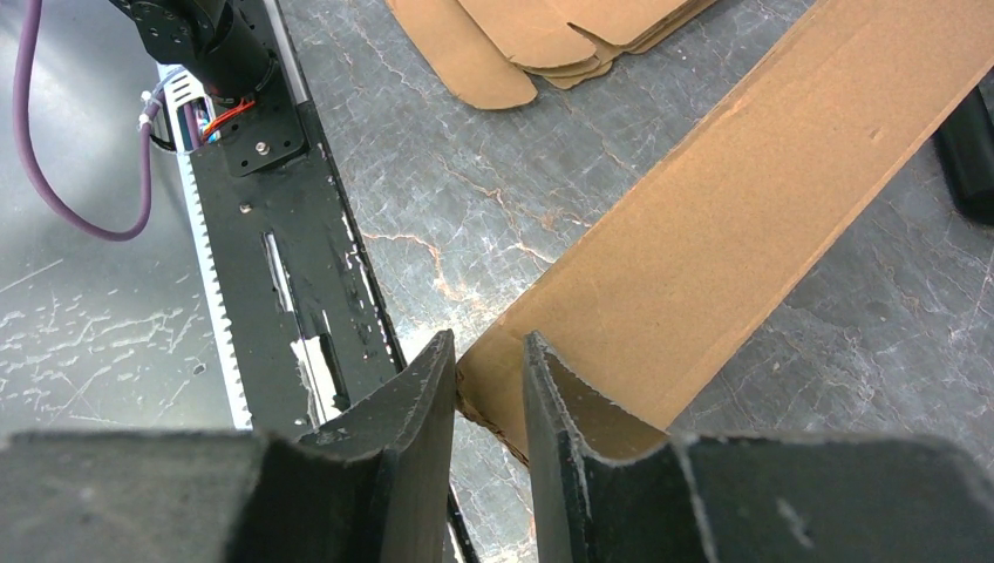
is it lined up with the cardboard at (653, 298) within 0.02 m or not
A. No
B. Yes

A

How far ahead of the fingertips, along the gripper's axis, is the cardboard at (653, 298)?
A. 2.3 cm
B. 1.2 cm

B

